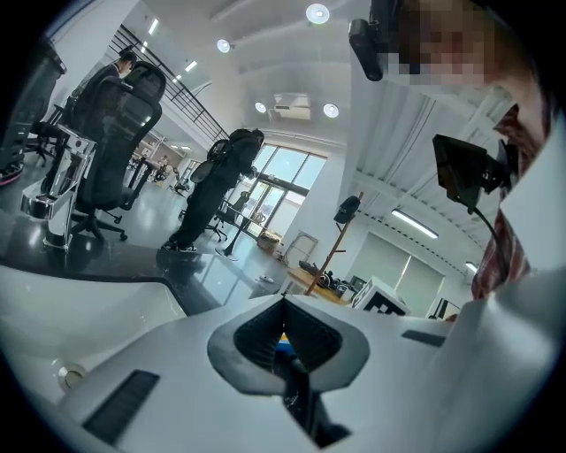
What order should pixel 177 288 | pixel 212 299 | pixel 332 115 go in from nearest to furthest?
pixel 177 288
pixel 212 299
pixel 332 115

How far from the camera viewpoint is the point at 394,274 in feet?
10.87

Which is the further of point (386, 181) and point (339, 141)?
point (339, 141)

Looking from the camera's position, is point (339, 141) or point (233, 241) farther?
point (339, 141)

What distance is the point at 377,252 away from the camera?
3614 millimetres

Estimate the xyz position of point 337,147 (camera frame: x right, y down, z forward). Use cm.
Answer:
(202.3, -297.5, 429.9)

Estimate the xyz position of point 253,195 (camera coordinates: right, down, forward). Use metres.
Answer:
(-1.232, -1.391, 5.511)

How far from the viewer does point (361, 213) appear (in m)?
3.89

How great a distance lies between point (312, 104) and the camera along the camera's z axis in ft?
11.65

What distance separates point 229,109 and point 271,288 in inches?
274.84

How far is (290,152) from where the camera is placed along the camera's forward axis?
5.42 metres

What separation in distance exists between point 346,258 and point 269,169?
463.4cm

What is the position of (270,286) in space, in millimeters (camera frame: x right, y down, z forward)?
(-182, 870, 1893)

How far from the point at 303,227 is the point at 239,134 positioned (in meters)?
3.46

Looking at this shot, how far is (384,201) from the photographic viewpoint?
8.675ft

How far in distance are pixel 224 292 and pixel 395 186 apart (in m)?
2.99

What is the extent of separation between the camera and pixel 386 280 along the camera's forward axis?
336.5cm

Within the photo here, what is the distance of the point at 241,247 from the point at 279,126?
5268 mm

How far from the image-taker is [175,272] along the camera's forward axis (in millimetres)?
256

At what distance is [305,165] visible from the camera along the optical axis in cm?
503.7

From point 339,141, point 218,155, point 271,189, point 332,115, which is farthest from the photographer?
point 271,189

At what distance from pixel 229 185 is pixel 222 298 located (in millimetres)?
1295

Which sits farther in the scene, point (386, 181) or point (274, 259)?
point (274, 259)
